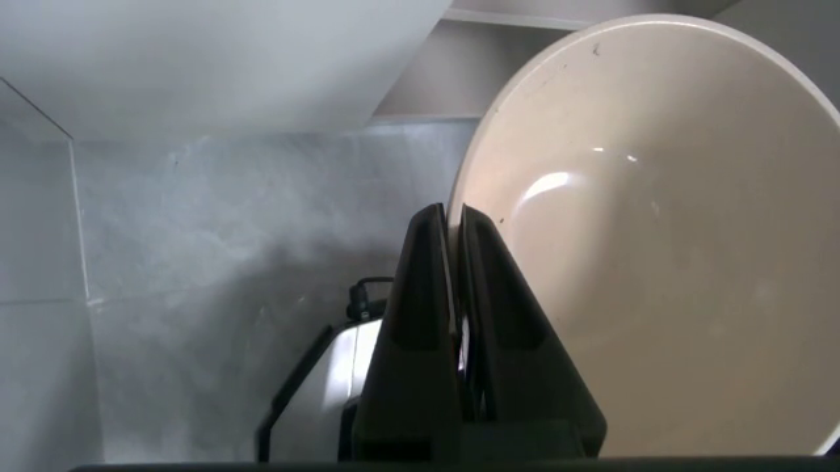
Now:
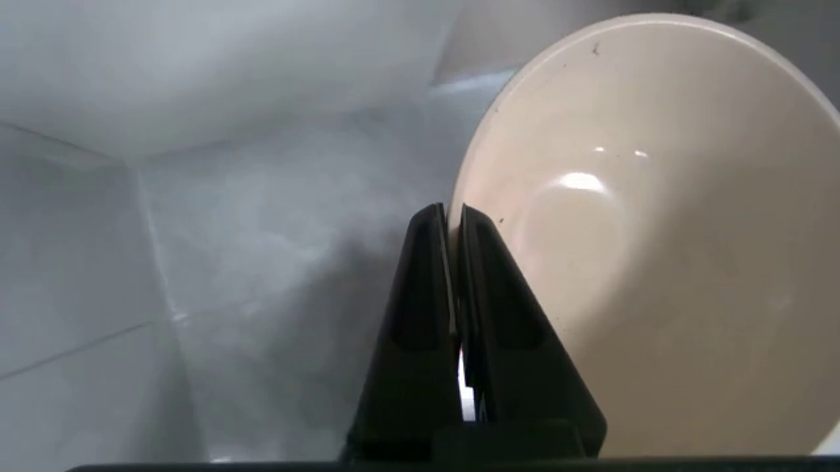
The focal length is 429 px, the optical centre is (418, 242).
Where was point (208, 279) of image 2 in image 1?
[132, 268]
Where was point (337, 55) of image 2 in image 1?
[311, 82]
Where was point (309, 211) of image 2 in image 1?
[243, 215]
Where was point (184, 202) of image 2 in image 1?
[119, 191]
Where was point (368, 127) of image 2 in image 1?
[305, 149]
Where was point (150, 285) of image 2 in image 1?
[72, 265]
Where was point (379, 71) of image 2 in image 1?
[335, 101]
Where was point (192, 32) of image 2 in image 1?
[216, 42]
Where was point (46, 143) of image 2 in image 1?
[20, 107]
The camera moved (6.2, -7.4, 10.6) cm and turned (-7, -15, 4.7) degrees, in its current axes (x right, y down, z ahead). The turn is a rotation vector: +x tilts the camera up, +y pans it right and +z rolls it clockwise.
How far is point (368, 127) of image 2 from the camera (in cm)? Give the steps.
Match in image 1: (305, 149)
Lens distortion: small
Corrected for the turn = (305, 149) rotated by (7, 15, -4.7) degrees = (409, 102)
Parallax in x = 409 − 368 = 41 px
Pixels from centre = 409 − 418 = -9 px
Depth = (focal length × move right − pixels from centre × move ahead) ÷ parallax = (429 × 6.2 − (-9) × 10.6) ÷ 41 = (2659.8 − (-95.4)) ÷ 41 = 2755.2 ÷ 41 = 67.2 cm
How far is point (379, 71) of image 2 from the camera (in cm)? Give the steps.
Match in image 1: (335, 101)
Lens distortion: small
Corrected for the turn = (335, 101) rotated by (7, 15, -4.7) degrees = (433, 47)
Parallax in x = 433 − 379 = 54 px
Pixels from centre = 433 − 418 = 15 px
Depth = (focal length × move right − pixels from centre × move ahead) ÷ parallax = (429 × 6.2 − 15 × 10.6) ÷ 54 = (2659.8 − 159) ÷ 54 = 2500.8 ÷ 54 = 46.3 cm
